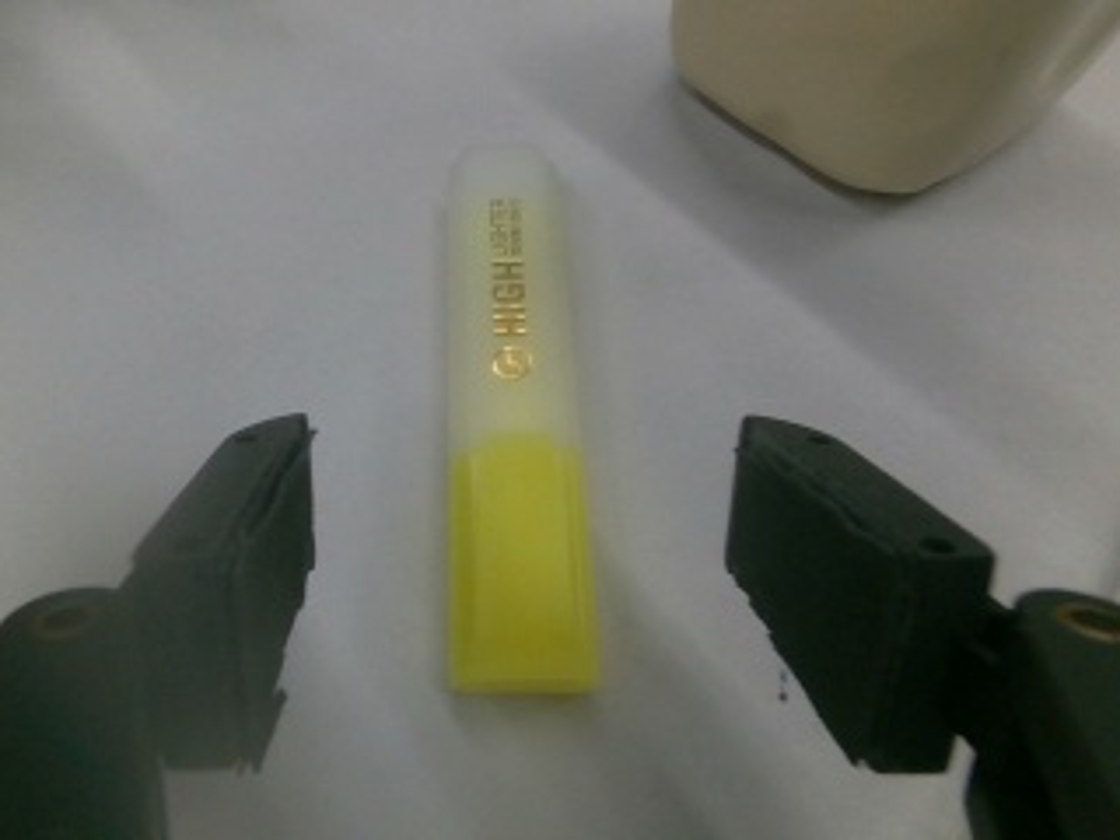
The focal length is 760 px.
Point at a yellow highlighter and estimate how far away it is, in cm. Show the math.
Pixel: (519, 421)
Edge pixels: (449, 421), (579, 421)
Size in pixels = 579 − 449 = 130 px
Actual size ≈ 2.4 cm
Distance = focal length × actual size / size in pixels = 760 × 2.4 / 130 = 14.0 cm
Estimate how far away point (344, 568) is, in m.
0.139
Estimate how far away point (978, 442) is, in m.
0.145
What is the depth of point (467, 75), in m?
0.210
